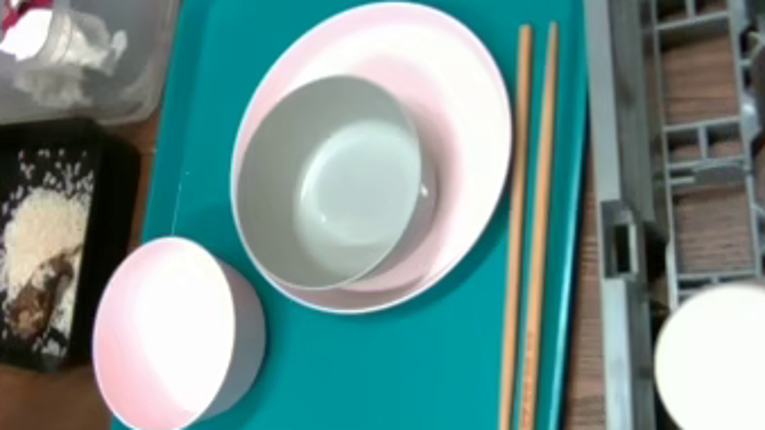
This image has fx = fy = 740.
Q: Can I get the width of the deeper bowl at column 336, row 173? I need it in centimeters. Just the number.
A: 11.5
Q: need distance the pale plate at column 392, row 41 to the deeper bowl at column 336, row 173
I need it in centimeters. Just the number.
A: 8.5
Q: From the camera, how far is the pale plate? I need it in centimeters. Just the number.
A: 43.7
